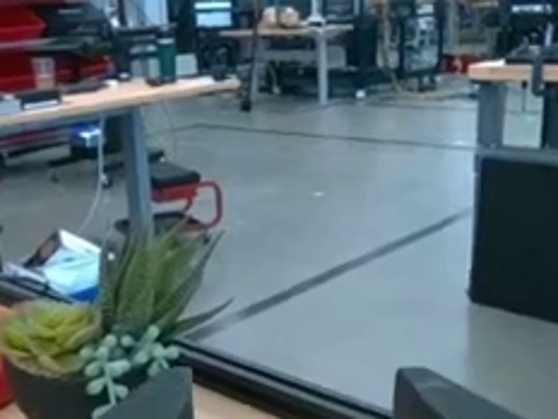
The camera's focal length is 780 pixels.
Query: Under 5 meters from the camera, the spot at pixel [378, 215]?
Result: Yes.
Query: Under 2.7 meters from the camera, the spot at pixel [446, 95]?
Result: No.
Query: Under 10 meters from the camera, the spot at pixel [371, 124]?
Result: Yes.
